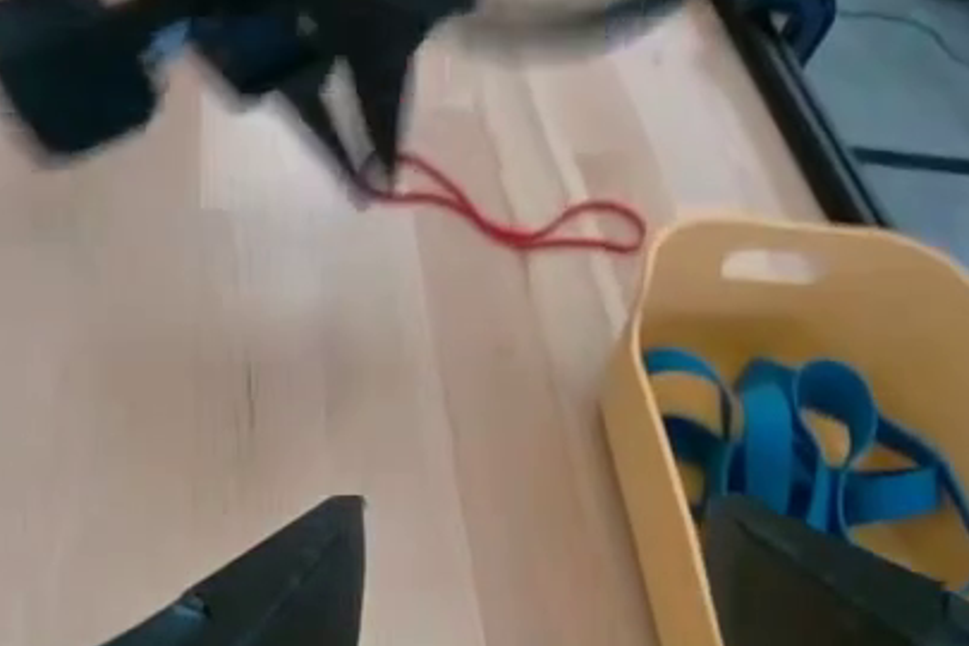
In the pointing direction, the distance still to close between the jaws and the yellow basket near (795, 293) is 21 cm.
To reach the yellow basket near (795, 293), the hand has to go right.
